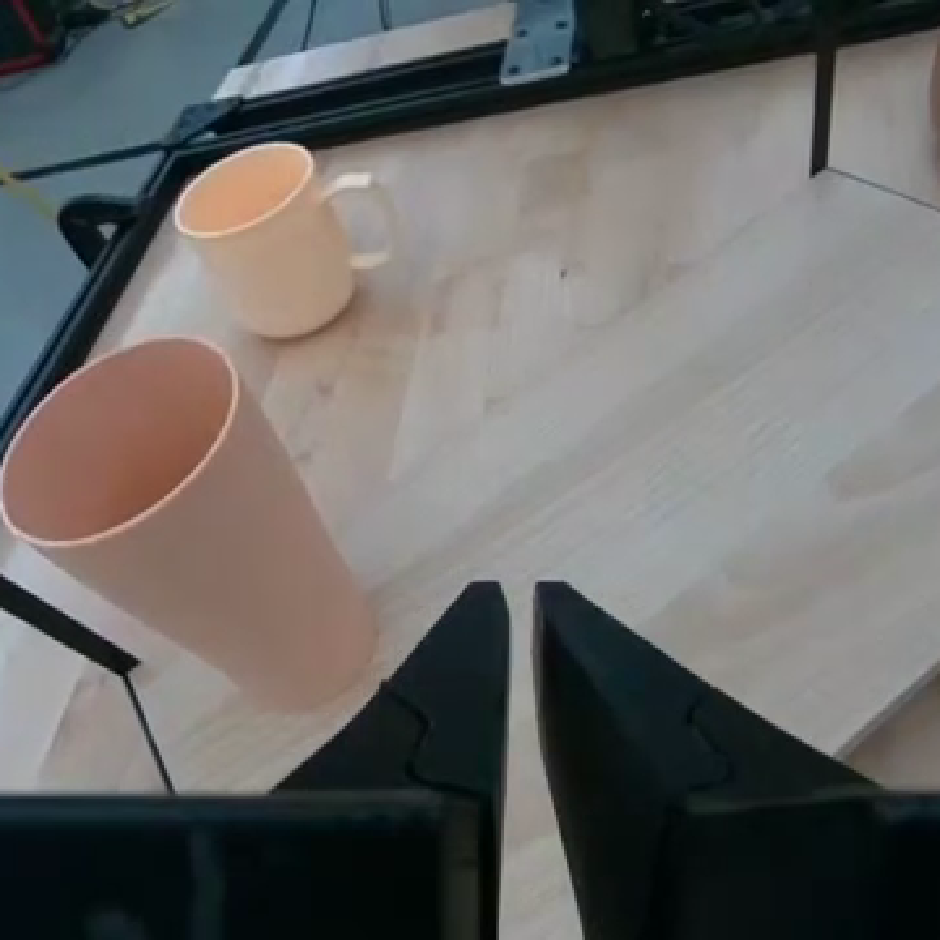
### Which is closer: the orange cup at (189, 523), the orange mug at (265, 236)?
The orange cup.

